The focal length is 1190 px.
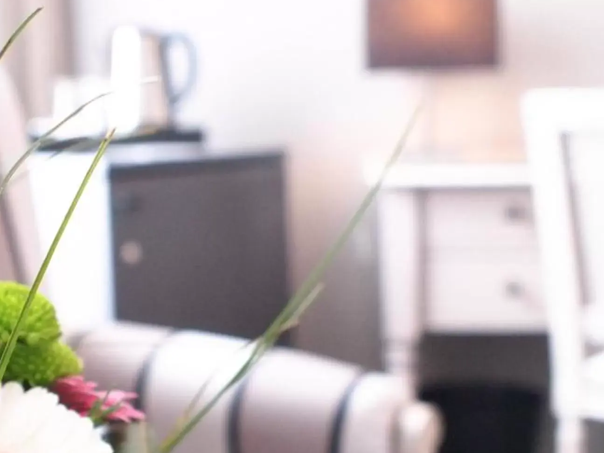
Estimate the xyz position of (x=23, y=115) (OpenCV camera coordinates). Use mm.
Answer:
(-375, -148, 1601)

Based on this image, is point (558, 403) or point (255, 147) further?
point (255, 147)

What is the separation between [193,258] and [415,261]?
402mm

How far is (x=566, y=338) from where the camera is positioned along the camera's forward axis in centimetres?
194

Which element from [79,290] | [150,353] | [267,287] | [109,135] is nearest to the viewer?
[109,135]

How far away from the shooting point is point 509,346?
248 cm

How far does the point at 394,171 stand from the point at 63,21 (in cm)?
80

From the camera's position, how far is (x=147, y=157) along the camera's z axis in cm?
183

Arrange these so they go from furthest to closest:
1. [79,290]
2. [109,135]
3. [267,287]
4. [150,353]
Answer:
[267,287] > [79,290] > [150,353] > [109,135]

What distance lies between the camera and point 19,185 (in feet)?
4.48

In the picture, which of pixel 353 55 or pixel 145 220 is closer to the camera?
pixel 145 220

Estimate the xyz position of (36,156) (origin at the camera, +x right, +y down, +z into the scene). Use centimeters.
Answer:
(-33, -9, 146)

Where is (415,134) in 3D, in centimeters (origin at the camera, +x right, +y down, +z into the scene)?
(23, -19, 246)

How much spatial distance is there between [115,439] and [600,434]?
6.79 feet

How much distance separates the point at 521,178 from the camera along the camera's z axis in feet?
6.51

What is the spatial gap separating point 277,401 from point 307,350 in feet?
4.81

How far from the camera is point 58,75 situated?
2377 mm

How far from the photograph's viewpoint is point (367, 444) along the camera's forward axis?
0.96 m

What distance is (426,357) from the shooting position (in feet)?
8.19

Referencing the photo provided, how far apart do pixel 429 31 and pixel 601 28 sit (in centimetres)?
36

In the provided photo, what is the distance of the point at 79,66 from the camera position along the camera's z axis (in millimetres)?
2454

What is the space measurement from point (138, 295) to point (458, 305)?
0.62 metres

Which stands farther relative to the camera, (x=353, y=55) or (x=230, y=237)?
(x=353, y=55)
